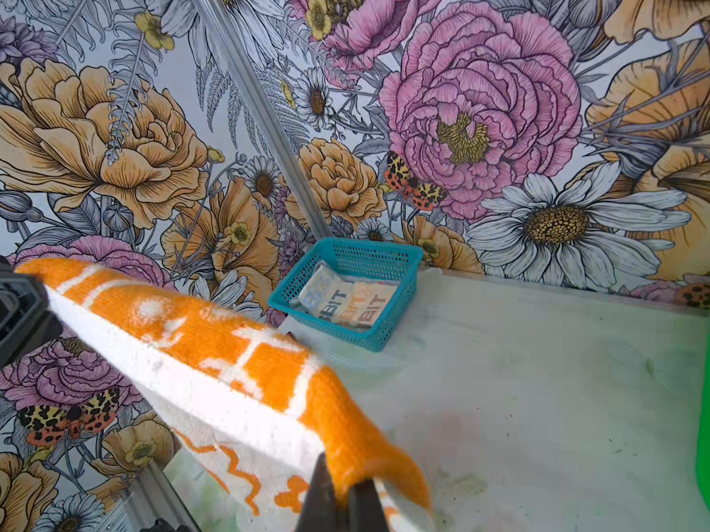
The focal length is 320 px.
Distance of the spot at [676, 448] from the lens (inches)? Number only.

16.7

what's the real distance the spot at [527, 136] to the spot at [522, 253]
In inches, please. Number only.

9.3

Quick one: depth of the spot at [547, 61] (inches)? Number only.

18.7

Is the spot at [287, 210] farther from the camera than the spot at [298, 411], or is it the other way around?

spot at [287, 210]

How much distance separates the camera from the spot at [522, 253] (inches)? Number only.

27.1

